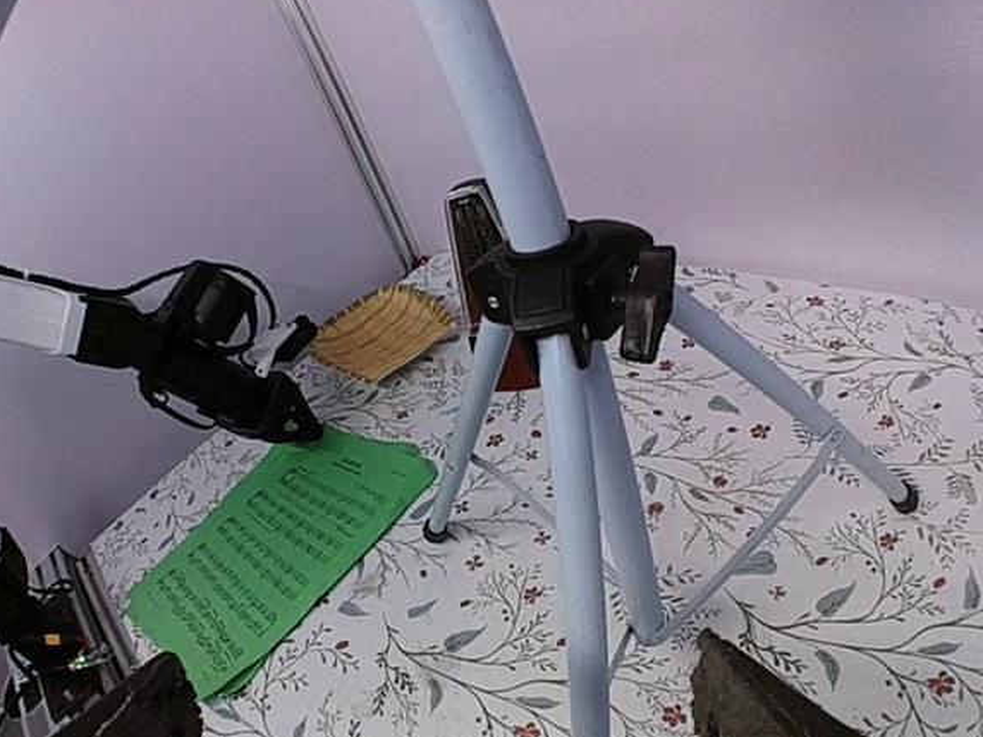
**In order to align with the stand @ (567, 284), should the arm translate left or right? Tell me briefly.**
The stand @ (567, 284)? right.

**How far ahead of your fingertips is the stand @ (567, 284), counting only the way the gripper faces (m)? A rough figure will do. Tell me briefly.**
0.09 m along the approach axis.

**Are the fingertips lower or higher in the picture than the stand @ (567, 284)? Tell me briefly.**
In the picture, the fingertips appear lower than the stand @ (567, 284).

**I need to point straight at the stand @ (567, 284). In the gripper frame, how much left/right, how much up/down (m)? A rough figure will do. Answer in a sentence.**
Go 0.03 m right and 0.05 m up.

